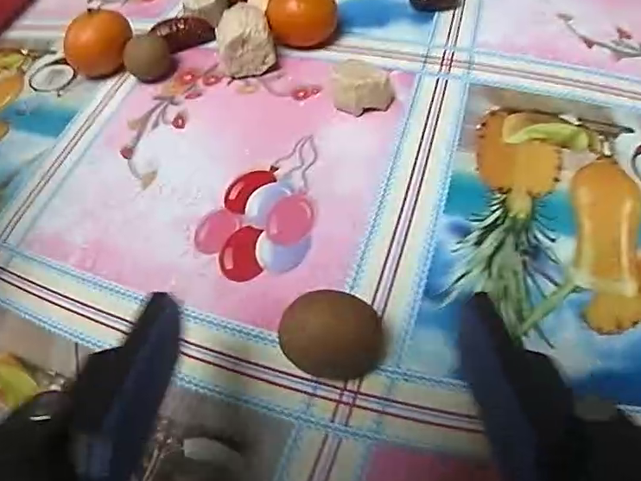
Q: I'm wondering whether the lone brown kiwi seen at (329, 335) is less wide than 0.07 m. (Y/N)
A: Y
